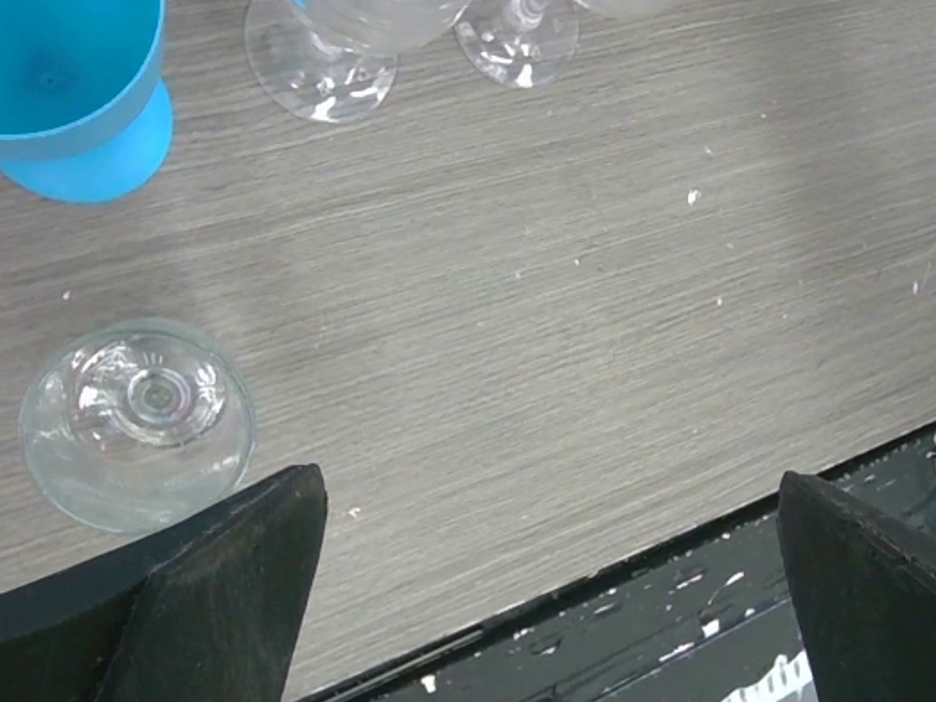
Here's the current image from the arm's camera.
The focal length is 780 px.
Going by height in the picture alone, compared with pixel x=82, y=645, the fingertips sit higher.
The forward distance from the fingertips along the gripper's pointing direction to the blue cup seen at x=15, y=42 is 6.8 inches.
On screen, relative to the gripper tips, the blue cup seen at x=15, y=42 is higher.
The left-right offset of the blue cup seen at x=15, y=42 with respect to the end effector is 7.1 inches left.
